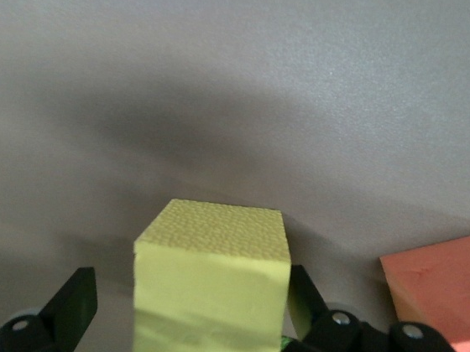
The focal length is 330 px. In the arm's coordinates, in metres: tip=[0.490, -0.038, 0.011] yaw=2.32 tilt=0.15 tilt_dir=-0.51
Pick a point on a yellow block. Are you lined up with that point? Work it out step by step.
Yellow block: pixel (211, 285)
Spot straight below the gripper: (192, 270)
Gap right in the image ≈ 0.018 m
Gap up in the image ≈ 0.022 m (as if seen from straight overhead; perspective puts the point's pixel below the landing spot)
Image right, in the arm's axes = (cos(yaw), sin(yaw)) = (cos(2.32), sin(2.32)) = (-0.681, 0.732)
Image up, in the arm's axes = (-sin(yaw), cos(yaw)) = (-0.732, -0.681)
Move = gap right * image right + gap up * image up = 0.018 * (-0.681, 0.732) + 0.022 * (-0.732, -0.681) = (-0.028, -0.002) m
Goal = tip + move = (0.490, -0.038) + (-0.028, -0.002) = (0.462, -0.040) m
Distance to move = sqrt((-0.028)^2 + (-0.002)^2) = 0.028 m
Lined up (within 0.02 m)? 0.028 >= 0.02, so no
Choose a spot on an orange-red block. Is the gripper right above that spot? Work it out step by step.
Orange-red block: pixel (438, 293)
Spot straight below the gripper: (192, 270)
Gap right in the image ≈ 0.104 m
Gap up in the image ≈ 0.009 m (as if seen from straight overhead; perspective puts the point's pixel below the landing spot)
Image right, in the arm's axes = (cos(yaw), sin(yaw)) = (cos(2.32), sin(2.32)) = (-0.681, 0.732)
Image up, in the arm's axes = (-sin(yaw), cos(yaw)) = (-0.732, -0.681)
Move = gap right * image right + gap up * image up = 0.104 * (-0.681, 0.732) + 0.009 * (-0.732, -0.681) = (-0.077, 0.070) m
Goal = tip + move = (0.490, -0.038) + (-0.077, 0.070) = (0.413, 0.032) m
Distance to move = sqrt((-0.077)^2 + 0.070^2) = 0.104 m
Lined up (within 0.02 m)? 0.104 >= 0.02, so no
